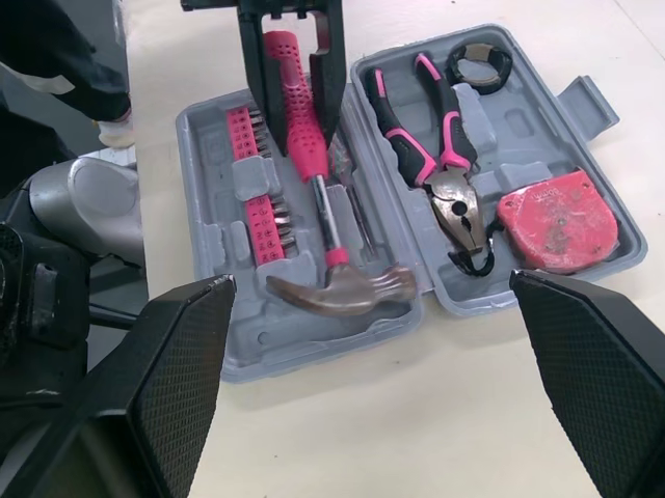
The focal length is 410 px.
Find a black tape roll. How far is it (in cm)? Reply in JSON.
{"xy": [476, 52], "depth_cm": 29.0}
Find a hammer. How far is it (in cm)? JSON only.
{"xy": [349, 295], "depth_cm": 19.7}
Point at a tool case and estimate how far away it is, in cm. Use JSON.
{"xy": [530, 134], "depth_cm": 25.8}
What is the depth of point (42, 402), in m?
0.274
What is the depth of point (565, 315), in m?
0.078
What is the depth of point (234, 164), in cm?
26.0
